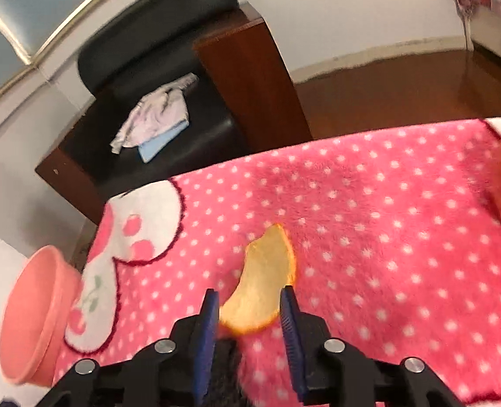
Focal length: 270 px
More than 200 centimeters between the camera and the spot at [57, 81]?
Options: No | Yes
No
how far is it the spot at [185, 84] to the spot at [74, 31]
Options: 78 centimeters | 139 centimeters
78 centimeters
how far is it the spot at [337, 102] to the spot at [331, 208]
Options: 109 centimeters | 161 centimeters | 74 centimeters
109 centimeters
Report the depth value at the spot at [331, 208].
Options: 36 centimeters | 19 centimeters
19 centimeters
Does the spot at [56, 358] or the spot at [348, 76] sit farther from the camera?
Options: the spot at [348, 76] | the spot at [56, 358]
the spot at [348, 76]
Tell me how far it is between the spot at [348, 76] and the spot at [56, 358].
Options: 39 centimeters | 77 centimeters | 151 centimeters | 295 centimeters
151 centimeters
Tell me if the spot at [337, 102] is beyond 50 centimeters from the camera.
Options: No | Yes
Yes
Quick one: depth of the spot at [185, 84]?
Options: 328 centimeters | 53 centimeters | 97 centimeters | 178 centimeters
97 centimeters
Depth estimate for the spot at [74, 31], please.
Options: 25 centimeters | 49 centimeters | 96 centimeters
96 centimeters
